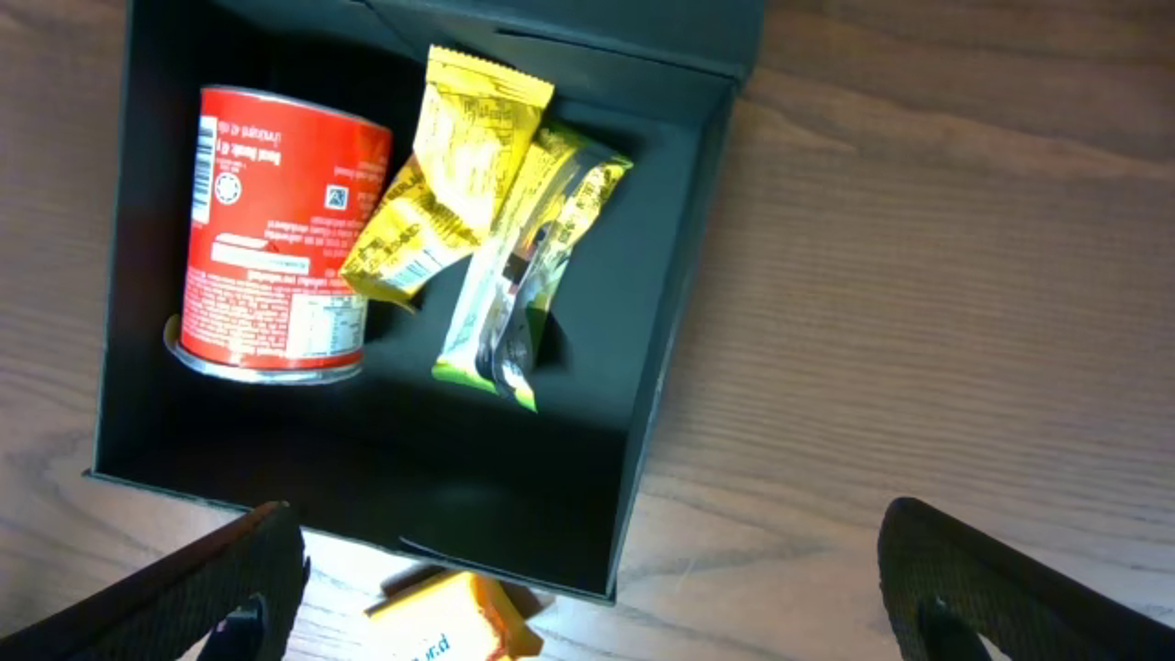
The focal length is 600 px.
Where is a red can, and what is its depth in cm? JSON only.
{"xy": [276, 232], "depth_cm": 20.5}
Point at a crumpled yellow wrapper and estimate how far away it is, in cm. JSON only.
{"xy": [450, 175], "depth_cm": 22.4}
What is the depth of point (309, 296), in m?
0.215
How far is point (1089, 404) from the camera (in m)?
0.262
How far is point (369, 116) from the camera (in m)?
0.261
